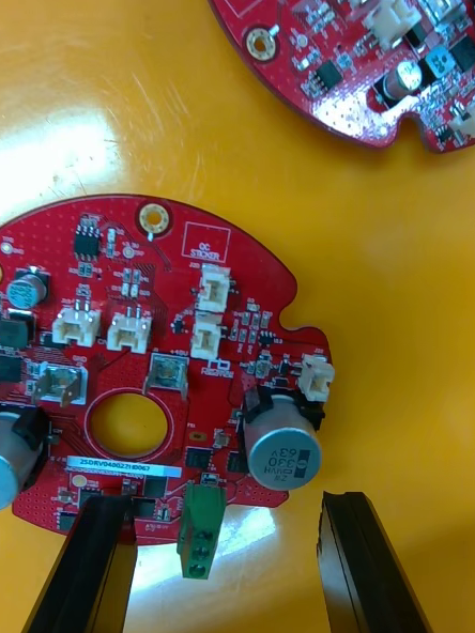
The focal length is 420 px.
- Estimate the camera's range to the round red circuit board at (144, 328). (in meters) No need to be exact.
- Around 0.09 m.
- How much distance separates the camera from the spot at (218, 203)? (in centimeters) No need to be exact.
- Looks like 10 cm.
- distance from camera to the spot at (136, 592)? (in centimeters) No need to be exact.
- Roughly 12 cm.
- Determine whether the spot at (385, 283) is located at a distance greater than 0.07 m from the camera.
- Yes.
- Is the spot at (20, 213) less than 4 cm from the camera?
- No.
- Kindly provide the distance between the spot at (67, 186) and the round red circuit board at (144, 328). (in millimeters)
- Close to 39 mm.
